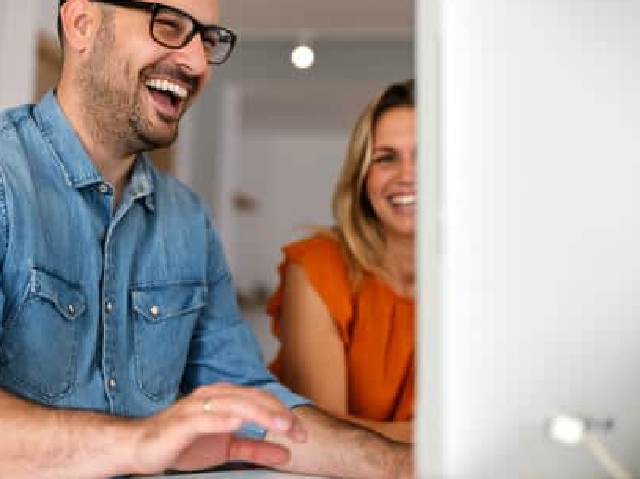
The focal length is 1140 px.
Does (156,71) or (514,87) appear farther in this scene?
(156,71)

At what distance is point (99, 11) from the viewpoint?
5.82 feet

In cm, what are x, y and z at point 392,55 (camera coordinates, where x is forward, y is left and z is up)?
(681, -43, 110)

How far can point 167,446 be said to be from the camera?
3.58 feet

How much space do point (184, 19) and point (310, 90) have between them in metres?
5.45

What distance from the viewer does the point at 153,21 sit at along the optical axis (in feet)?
5.70

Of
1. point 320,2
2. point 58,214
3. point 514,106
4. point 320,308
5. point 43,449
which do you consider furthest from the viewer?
point 320,2

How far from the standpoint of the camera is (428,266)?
71 centimetres

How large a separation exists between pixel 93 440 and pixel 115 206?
0.64 meters

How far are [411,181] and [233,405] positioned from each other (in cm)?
157

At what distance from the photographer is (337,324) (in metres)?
2.51

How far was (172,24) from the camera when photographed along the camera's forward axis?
175 cm

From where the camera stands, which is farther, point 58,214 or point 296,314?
point 296,314

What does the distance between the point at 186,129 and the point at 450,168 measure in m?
6.31

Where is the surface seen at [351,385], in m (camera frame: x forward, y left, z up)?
(2.57, -0.07, -0.33)

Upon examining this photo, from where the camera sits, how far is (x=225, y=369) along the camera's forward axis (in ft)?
6.03

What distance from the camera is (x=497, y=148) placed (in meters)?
0.72

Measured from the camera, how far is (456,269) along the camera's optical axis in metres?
0.70

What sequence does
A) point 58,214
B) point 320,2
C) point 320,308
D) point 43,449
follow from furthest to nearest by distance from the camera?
point 320,2 → point 320,308 → point 58,214 → point 43,449

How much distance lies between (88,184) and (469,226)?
1.02m

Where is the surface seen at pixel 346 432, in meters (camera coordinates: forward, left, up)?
(1.54, -0.04, -0.26)

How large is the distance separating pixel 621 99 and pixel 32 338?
3.03 ft

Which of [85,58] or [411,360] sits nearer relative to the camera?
[85,58]
